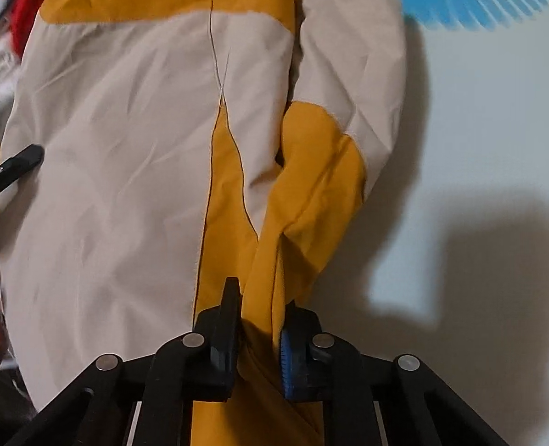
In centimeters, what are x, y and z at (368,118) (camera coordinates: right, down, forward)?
(3.8, -4.1, 10.3)

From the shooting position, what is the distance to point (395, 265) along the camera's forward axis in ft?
0.36

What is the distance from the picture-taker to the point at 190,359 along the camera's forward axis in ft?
0.23

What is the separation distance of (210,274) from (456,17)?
18.6 centimetres

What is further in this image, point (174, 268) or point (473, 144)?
point (174, 268)

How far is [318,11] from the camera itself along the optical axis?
11.7cm

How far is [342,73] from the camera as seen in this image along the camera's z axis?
0.361 feet

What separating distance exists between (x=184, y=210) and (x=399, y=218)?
97mm

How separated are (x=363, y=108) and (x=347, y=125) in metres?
0.01

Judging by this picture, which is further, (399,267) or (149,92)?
(149,92)

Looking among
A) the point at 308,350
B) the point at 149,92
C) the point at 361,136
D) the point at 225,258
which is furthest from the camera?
the point at 149,92

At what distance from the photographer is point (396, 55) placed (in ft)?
0.33

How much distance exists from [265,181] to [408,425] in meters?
0.10

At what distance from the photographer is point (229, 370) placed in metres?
0.07

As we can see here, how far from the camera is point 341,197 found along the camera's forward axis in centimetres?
9.7

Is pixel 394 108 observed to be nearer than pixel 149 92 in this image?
Yes

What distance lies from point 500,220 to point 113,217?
18.6 centimetres

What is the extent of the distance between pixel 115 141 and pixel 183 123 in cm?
4.8

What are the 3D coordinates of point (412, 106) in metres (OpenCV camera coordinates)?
(0.065, -0.053, 0.113)

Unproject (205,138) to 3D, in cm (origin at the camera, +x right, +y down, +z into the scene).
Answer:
(-3.4, -4.2, 13.6)

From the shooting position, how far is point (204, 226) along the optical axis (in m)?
0.13

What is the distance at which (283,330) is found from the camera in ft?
0.27

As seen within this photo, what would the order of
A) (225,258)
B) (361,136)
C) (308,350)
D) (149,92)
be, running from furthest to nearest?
(149,92)
(225,258)
(361,136)
(308,350)
